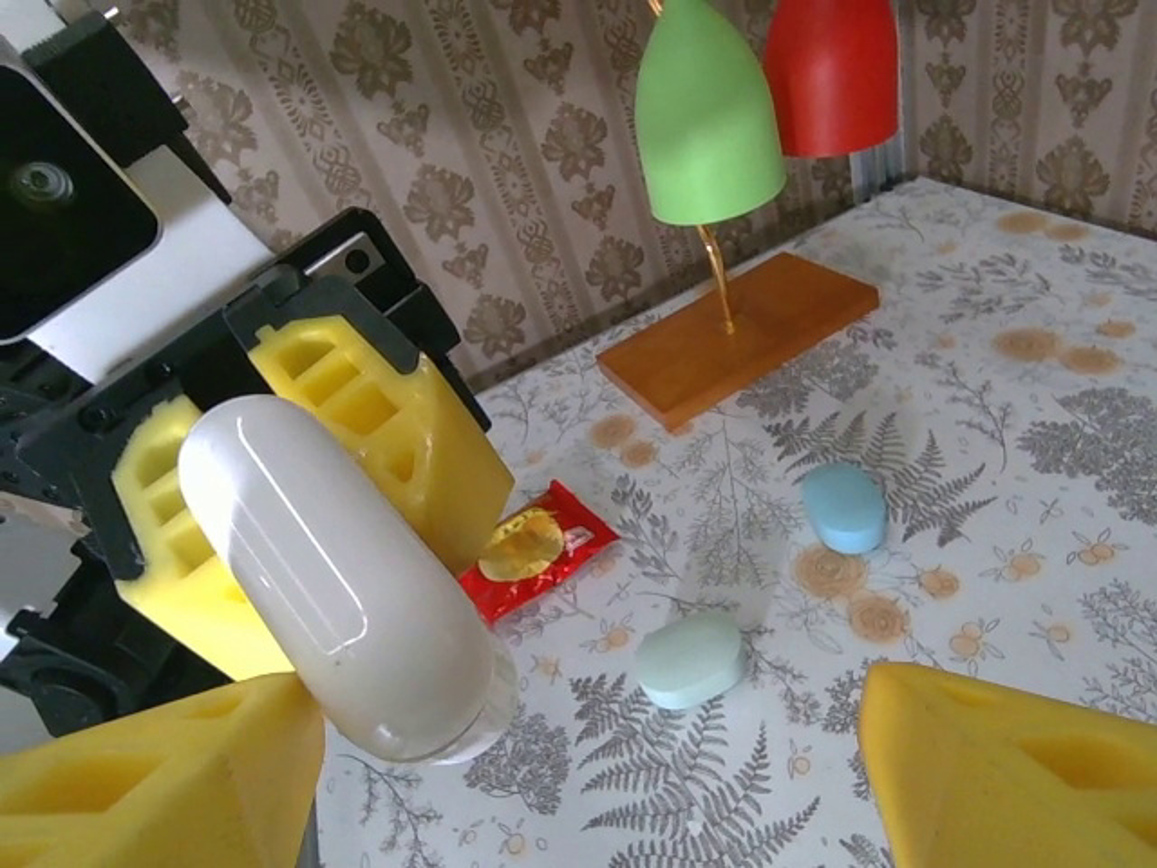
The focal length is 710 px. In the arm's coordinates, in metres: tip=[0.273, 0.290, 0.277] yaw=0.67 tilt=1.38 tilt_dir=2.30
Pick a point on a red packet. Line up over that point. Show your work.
Red packet: pixel (536, 550)
Where the gripper would land: below the image
Offset right in the image ≈ -0.105 m
Offset up in the image ≈ 0.278 m
Image right, in the arm's axes = (cos(yaw), sin(yaw)) = (cos(0.67), sin(0.67)) = (0.784, 0.621)
Image up, in the arm's axes = (-sin(yaw), cos(yaw)) = (-0.621, 0.784)
Move = offset right · image right + offset up · image up = -0.105 · (0.784, 0.621) + 0.278 · (-0.621, 0.784) = (-0.255, 0.153) m
Goal = tip + move = (0.273, 0.290) + (-0.255, 0.153) = (0.018, 0.443) m
Length of the move = √((-0.255)² + 0.153²) = 0.297 m
Already lined up (within 0.02 m)? 0.297 ≥ 0.02, so no
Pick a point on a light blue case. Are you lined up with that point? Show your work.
Light blue case: pixel (845, 507)
Where the gripper would land: below the image
Offset right in the image ≈ 0.088 m
Offset up in the image ≈ 0.246 m
Image right, in the arm's axes = (cos(yaw), sin(yaw)) = (cos(0.67), sin(0.67)) = (0.784, 0.621)
Image up, in the arm's axes = (-sin(yaw), cos(yaw)) = (-0.621, 0.784)
Move = offset right · image right + offset up · image up = 0.088 · (0.784, 0.621) + 0.246 · (-0.621, 0.784) = (-0.084, 0.248) m
Goal = tip + move = (0.273, 0.290) + (-0.084, 0.248) = (0.189, 0.538) m
Length of the move = √((-0.084)² + 0.248²) = 0.262 m
Lined up (within 0.02 m)? 0.262 ≥ 0.02, so no
